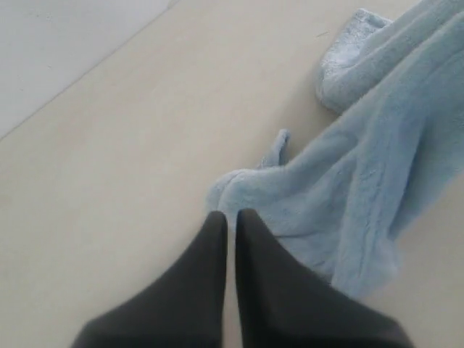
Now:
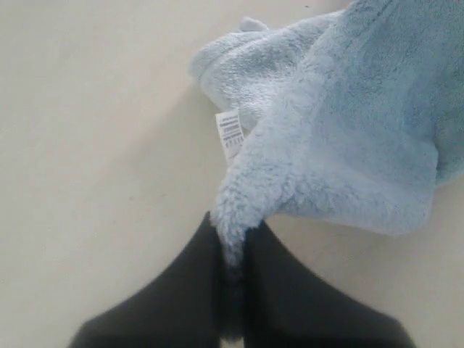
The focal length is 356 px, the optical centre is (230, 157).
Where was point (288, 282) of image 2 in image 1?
on the gripper
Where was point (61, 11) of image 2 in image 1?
[147, 106]
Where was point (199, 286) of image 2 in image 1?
on the gripper
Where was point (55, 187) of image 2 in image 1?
[146, 247]
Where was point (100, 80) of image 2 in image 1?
[178, 165]
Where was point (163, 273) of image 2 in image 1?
on the gripper
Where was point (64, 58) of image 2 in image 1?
[150, 145]
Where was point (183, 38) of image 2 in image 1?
[241, 138]
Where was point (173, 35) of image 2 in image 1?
[233, 134]
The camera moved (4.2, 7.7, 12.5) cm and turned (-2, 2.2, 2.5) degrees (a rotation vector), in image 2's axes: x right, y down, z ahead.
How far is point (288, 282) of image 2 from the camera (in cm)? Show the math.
Same point in image 1: it moves with the camera, so can't triangulate
Estimated depth ~ 7.3 cm
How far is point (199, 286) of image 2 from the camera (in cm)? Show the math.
Same point in image 1: it moves with the camera, so can't triangulate
Estimated depth ~ 7.1 cm
